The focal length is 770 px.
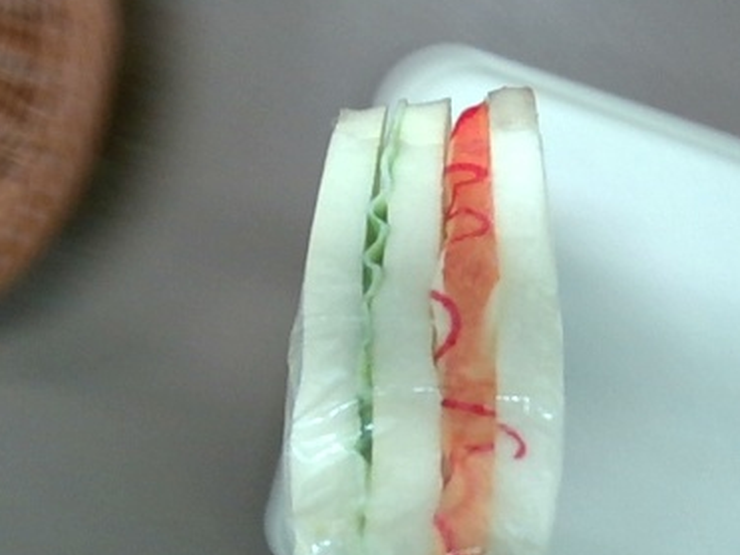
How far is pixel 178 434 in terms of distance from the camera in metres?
0.390

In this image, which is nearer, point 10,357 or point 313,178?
point 313,178

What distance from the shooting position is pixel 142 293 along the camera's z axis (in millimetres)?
376

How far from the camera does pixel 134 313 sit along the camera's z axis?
37.9cm

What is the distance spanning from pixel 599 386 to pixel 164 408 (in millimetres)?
210

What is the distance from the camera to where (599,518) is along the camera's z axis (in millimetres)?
362

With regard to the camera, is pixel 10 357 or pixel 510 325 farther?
pixel 10 357

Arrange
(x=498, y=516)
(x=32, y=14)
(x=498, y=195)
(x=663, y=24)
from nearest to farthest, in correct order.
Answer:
(x=498, y=516) → (x=498, y=195) → (x=663, y=24) → (x=32, y=14)

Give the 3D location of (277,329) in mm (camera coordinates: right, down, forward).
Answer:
(-42, 25, 370)

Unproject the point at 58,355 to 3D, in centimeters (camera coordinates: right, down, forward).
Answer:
(-14.7, 3.8, 39.0)

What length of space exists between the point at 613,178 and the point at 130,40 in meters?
0.214

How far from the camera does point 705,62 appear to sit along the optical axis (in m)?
0.314

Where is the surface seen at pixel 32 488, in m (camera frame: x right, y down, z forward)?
(-0.169, 0.108, 0.410)

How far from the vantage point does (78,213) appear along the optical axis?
0.371 m

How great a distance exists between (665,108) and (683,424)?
146mm

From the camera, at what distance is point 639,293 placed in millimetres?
336

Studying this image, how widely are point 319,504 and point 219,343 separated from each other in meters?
0.252

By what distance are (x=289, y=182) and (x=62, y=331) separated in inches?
5.23

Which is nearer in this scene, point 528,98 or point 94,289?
point 528,98

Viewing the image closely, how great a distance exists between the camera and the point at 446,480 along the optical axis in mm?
128

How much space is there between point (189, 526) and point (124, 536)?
35mm

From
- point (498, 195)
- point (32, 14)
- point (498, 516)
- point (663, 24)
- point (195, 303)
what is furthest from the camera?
point (195, 303)

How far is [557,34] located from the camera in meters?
0.322
